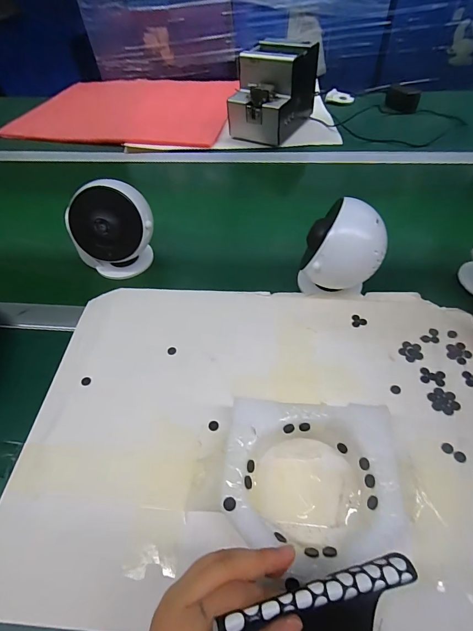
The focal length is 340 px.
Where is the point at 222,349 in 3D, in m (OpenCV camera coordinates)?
(-0.017, 0.041, 0.407)

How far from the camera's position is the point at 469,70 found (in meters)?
0.944

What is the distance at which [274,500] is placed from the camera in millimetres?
306

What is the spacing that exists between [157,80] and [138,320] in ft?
3.024

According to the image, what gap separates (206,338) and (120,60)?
102.1 centimetres

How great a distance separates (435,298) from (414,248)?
0.158 m

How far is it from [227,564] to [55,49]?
260.1cm

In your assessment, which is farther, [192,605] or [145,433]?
[145,433]

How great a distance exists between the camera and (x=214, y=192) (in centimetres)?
123.6

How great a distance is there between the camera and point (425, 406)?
1.168ft

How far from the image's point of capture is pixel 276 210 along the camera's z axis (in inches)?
46.01

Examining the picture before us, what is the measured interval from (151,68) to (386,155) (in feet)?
2.447

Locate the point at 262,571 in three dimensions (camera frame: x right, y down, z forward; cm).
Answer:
(1.5, 15.2, 20.2)

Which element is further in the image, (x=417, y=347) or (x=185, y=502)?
(x=417, y=347)

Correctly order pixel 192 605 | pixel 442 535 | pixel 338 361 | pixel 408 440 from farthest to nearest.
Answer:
pixel 338 361, pixel 408 440, pixel 442 535, pixel 192 605

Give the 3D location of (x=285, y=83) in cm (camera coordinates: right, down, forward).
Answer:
(9.9, -46.8, 68.7)

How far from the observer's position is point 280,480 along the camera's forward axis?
31.6 centimetres

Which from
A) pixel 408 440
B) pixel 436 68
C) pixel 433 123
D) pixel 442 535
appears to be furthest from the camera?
pixel 436 68

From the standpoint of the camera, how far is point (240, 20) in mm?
914

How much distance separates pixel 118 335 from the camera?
425mm

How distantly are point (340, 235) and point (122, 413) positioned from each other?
0.307 metres

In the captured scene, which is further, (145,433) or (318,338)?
(318,338)

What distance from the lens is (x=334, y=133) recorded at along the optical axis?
0.769 m
